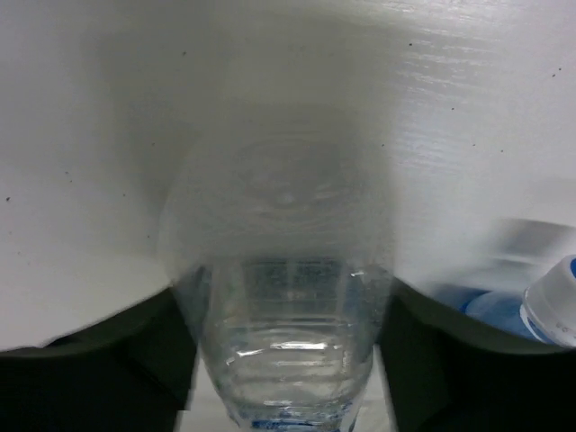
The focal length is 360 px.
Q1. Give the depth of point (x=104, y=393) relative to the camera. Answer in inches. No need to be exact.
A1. 3 in

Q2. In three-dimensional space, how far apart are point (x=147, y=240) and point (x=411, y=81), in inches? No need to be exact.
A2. 5 in

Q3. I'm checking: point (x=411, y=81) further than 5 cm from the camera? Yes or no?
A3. yes

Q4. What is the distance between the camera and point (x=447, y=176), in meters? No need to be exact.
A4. 0.13 m

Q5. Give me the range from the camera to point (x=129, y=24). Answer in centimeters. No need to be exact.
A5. 10 cm

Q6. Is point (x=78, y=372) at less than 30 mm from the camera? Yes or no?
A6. no

